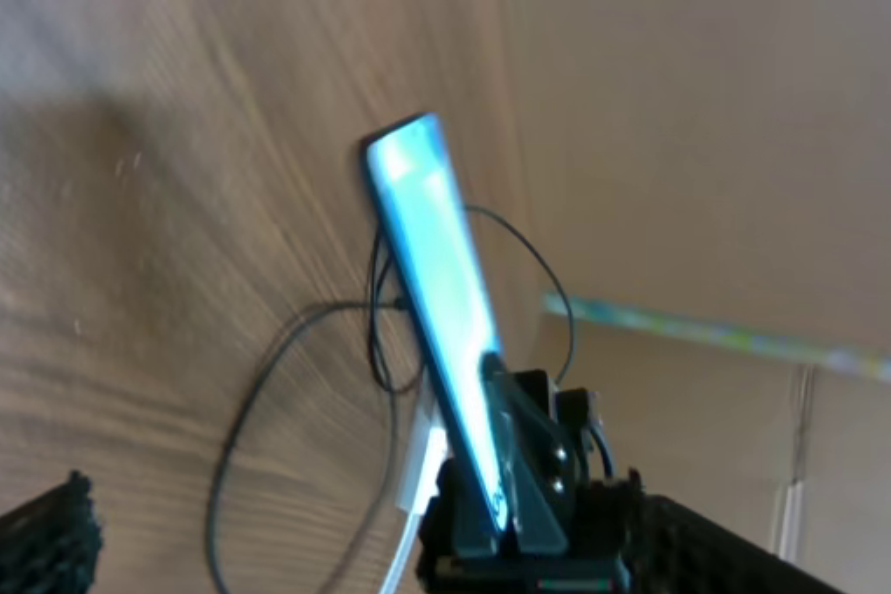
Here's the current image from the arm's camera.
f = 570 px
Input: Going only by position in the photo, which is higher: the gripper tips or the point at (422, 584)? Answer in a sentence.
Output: The gripper tips are higher in the photo.
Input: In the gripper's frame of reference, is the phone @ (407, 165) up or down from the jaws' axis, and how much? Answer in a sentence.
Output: The gripper's vertical error to the phone @ (407, 165), expressed in its own frame, is 3.5 cm up.
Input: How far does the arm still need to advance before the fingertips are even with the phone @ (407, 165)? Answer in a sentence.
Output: The along-axis distance from the fingertips to the phone @ (407, 165) works out to 11.3 cm.
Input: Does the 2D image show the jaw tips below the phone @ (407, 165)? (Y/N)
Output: Y.
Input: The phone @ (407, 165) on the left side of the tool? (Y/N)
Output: N.
